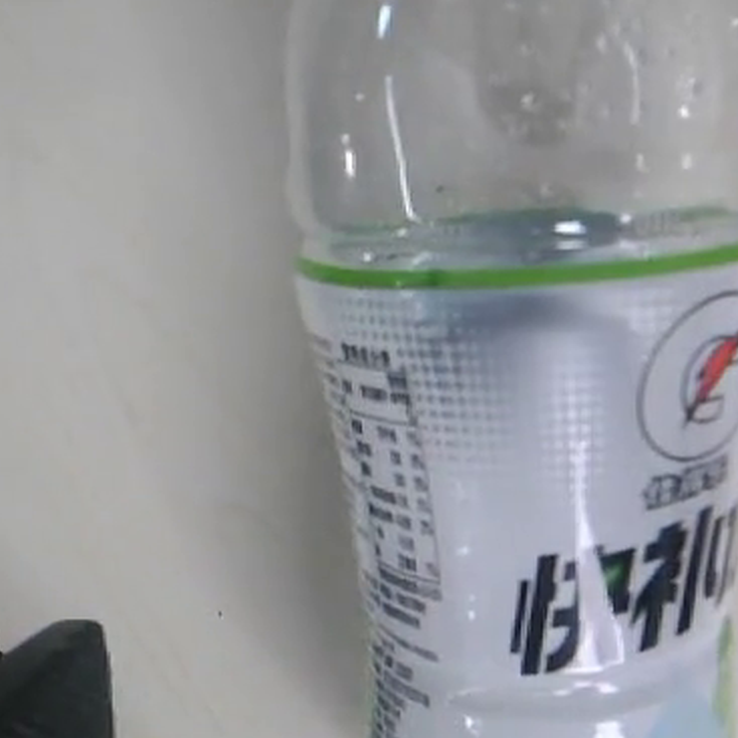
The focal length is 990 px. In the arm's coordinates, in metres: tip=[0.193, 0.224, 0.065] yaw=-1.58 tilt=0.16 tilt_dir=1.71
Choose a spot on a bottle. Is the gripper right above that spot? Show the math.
Bottle: pixel (541, 167)
Where the gripper would land: (473, 636)
Gap right in the picture: about 0.003 m
Gap up in the picture: about 0.053 m
Picture right, in the arm's axes = (cos(yaw), sin(yaw)) = (cos(-1.58), sin(-1.58)) = (-0.009, -1.000)
Picture up, in the arm's axes = (-sin(yaw), cos(yaw)) = (1.000, -0.009)
Move = gap right * picture right + gap up * picture up = 0.003 * (-0.009, -1.000) + 0.053 * (1.000, -0.009) = (0.053, -0.003) m
Target = tip + move = (0.193, 0.224) + (0.053, -0.003) = (0.246, 0.221) m
Distance to move = sqrt(0.053^2 + (-0.003)^2) = 0.053 m
Lined up (within 0.02 m)? 0.053 >= 0.02, so no
